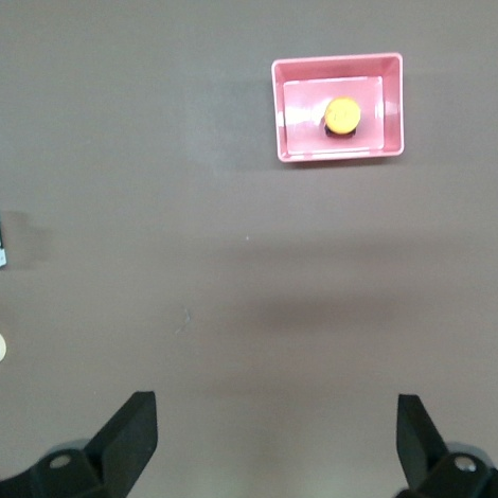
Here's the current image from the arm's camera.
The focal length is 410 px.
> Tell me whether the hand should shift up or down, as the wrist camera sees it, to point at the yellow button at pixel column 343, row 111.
up
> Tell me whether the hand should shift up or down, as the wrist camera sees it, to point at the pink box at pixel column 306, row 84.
up
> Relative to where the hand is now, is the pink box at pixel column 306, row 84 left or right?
right
